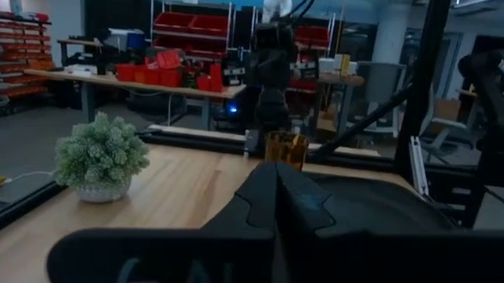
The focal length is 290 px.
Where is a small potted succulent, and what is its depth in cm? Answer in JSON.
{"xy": [100, 154], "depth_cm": 43.9}
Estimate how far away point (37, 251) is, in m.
0.363
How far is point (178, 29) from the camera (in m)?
3.754
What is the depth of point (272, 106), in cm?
74.3
